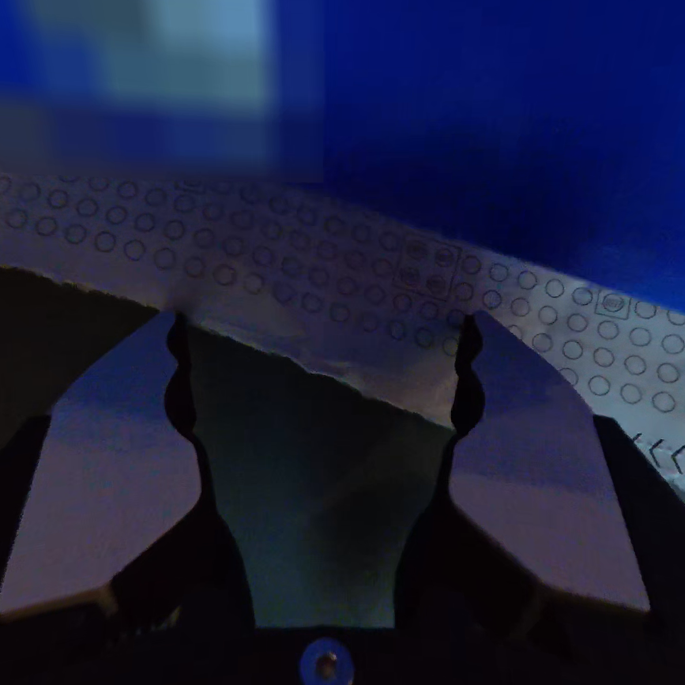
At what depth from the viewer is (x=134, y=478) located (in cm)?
7.4

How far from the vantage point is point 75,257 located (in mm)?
142

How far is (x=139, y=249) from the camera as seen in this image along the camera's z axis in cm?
14.3

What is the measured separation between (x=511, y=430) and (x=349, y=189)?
0.073m

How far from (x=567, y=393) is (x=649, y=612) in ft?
0.142

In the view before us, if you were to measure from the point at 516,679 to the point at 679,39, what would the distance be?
7.1cm

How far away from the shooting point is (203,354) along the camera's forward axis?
14.1 cm

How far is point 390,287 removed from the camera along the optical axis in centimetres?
14.5

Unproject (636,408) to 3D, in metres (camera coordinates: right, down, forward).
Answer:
(0.089, 0.020, 0.144)

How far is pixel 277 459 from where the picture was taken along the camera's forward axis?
13.7cm

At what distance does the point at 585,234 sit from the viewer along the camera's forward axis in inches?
3.86

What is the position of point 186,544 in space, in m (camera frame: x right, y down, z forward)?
(-0.023, 0.030, 0.068)

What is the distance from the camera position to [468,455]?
8.0cm

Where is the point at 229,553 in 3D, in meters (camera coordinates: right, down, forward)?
(-0.033, 0.061, 0.133)

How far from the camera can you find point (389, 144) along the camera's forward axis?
0.088m
